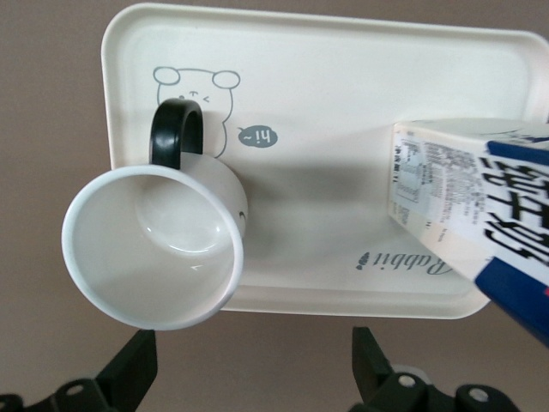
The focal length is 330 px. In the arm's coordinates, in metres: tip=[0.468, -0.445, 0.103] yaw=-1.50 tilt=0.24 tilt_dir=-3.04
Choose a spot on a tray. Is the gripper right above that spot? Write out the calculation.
Tray: pixel (302, 94)
Going straight down, the gripper lands at: (263, 243)
Error right in the image ≈ 0.030 m
Error up in the image ≈ 0.112 m
Image right, in the arm's axes = (cos(yaw), sin(yaw)) = (cos(-1.50), sin(-1.50)) = (0.071, -0.997)
Image up, in the arm's axes = (-sin(yaw), cos(yaw)) = (0.997, 0.071)
Move = error right × image right + error up × image up = 0.030 × (0.071, -0.997) + 0.112 × (0.997, 0.071) = (0.114, -0.022) m
New position = tip + move = (0.468, -0.445) + (0.114, -0.022) = (0.582, -0.467) m
Distance to move = √(0.114² + (-0.022)²) = 0.116 m
Lined up (within 0.02 m)? 0.116 ≥ 0.02, so no
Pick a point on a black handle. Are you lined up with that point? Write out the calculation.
Black handle: pixel (177, 126)
Going straight down, the gripper lands at: (263, 243)
Error right in the image ≈ -0.039 m
Error up in the image ≈ 0.098 m
Image right, in the arm's axes = (cos(yaw), sin(yaw)) = (cos(-1.50), sin(-1.50)) = (0.071, -0.997)
Image up, in the arm's axes = (-sin(yaw), cos(yaw)) = (0.997, 0.071)
Move = error right × image right + error up × image up = -0.039 × (0.071, -0.997) + 0.098 × (0.997, 0.071) = (0.095, 0.046) m
New position = tip + move = (0.468, -0.445) + (0.095, 0.046) = (0.563, -0.399) m
Distance to move = √(0.095² + 0.046²) = 0.106 m
Lined up (within 0.02 m)? 0.106 ≥ 0.02, so no
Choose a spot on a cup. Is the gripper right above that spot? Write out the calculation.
Cup: pixel (153, 232)
Going straight down, the gripper lands at: (263, 243)
Error right in the image ≈ -0.086 m
Error up in the image ≈ 0.011 m
Image right, in the arm's axes = (cos(yaw), sin(yaw)) = (cos(-1.50), sin(-1.50)) = (0.071, -0.997)
Image up, in the arm's axes = (-sin(yaw), cos(yaw)) = (0.997, 0.071)
Move = error right × image right + error up × image up = -0.086 × (0.071, -0.997) + 0.011 × (0.997, 0.071) = (0.005, 0.087) m
New position = tip + move = (0.468, -0.445) + (0.005, 0.087) = (0.473, -0.358) m
Distance to move = √(0.005² + 0.087²) = 0.087 m
Lined up (within 0.02 m)? 0.087 ≥ 0.02, so no
